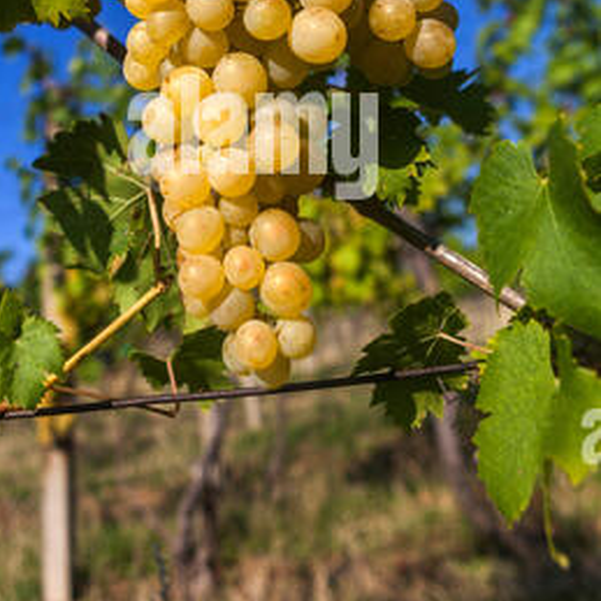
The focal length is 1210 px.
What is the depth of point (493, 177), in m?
0.377
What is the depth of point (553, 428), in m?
0.360
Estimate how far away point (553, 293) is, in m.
0.363
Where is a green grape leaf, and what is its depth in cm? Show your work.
Pixel: (513, 416)
Opposite edges: (507, 518), (520, 321)
Size in pixels = sqrt((520 - 507)^2 + (518 - 321)^2) = 197 px
True size: about 6.1 cm
Depth = focal length * true size / size in pixels = 1210 * 6.1 / 197 = 37.5 cm
